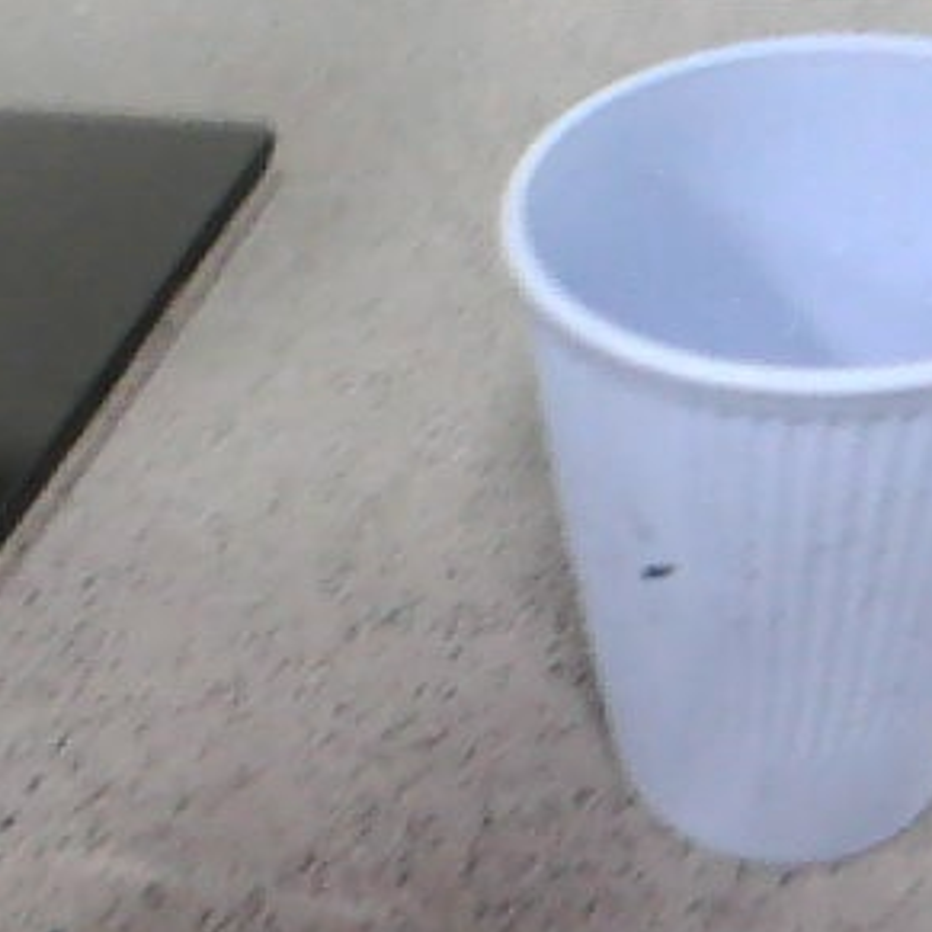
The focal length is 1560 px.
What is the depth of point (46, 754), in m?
0.30
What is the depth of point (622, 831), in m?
0.27
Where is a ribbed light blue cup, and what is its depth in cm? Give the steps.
Position in the image: (837, 273)
Edge pixels: (615, 740), (917, 40)
Size in pixels = √((917 − 615)² + (740 − 40)²) = 762 px
True size ≈ 11.4 cm
Depth = focal length × true size / size in pixels = 1560 × 11.4 / 762 = 23.3 cm
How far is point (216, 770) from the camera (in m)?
0.29
